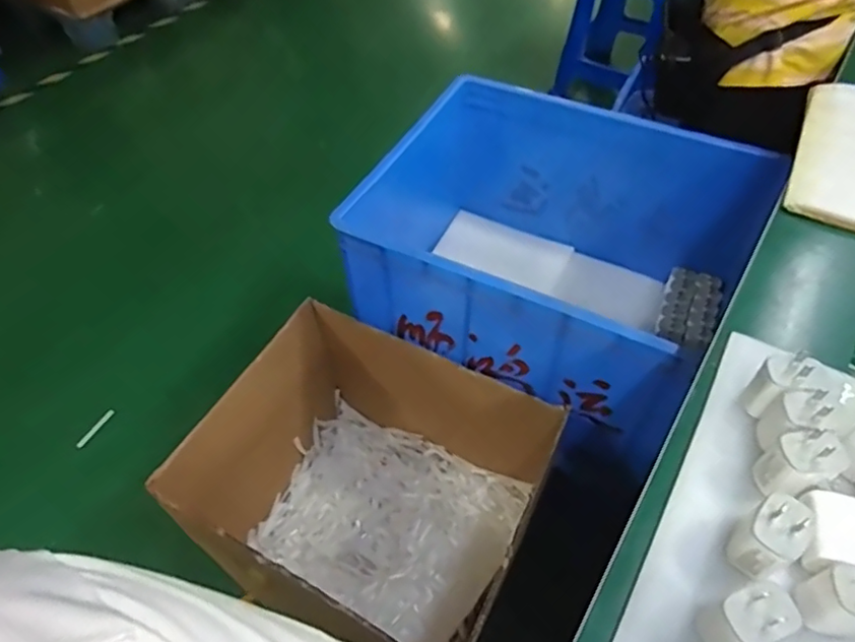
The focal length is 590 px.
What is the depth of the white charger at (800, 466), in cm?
40.2
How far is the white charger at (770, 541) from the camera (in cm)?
37.3
